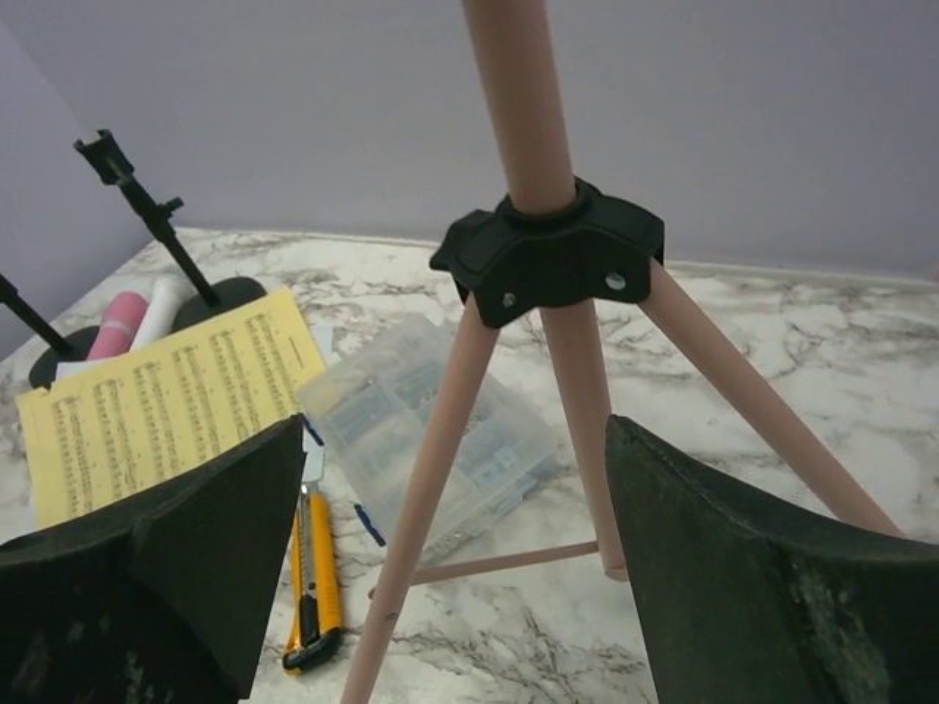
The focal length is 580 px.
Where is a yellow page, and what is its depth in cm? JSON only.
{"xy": [115, 429], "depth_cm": 57.2}
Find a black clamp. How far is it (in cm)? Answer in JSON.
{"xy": [523, 263], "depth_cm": 16.5}
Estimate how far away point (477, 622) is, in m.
0.362
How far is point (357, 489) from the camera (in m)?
0.408
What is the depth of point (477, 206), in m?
0.632
